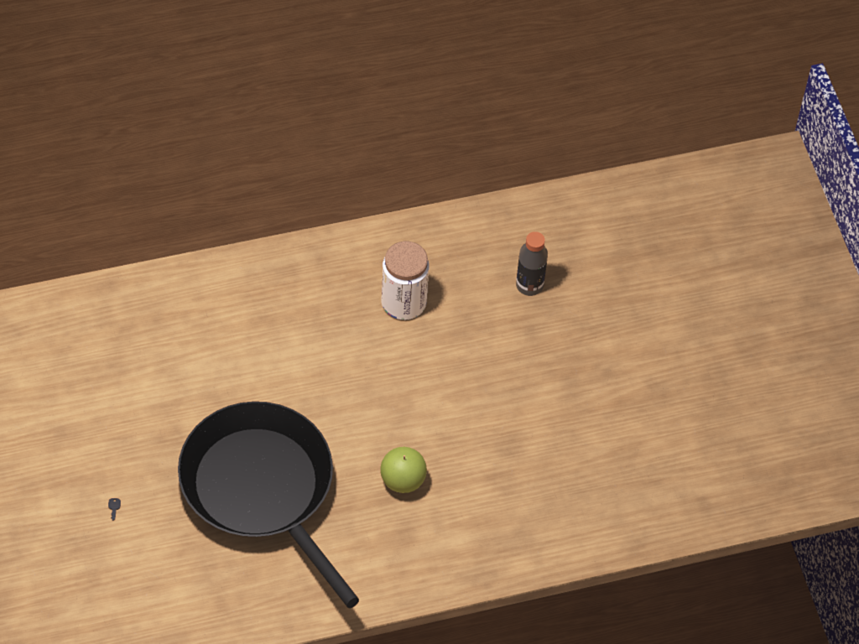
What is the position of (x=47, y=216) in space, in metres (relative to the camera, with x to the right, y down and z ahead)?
(-0.771, -0.212, 5.680)

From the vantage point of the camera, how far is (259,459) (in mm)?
4415

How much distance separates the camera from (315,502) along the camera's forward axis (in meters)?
4.351

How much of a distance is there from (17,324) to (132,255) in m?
1.114

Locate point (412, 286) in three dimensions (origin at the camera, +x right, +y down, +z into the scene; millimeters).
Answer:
(-27, -57, 4481)

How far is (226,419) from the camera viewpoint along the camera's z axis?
4.424 meters

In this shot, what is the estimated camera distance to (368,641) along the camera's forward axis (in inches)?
204.85

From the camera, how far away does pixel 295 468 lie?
4.410 m

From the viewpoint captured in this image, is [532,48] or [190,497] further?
[532,48]

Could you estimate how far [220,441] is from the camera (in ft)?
14.534

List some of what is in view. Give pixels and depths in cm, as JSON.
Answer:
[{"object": "pan", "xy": [261, 476], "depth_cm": 439.9}, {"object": "jar", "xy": [404, 280], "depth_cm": 447.2}]

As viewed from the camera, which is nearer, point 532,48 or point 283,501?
point 283,501

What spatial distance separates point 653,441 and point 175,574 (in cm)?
78.5

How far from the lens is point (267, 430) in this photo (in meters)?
4.444

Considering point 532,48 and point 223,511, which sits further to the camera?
point 532,48

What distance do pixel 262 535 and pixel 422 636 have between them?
0.981 metres

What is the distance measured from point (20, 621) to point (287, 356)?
61.8 centimetres

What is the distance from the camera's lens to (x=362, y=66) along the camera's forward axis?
5914 millimetres
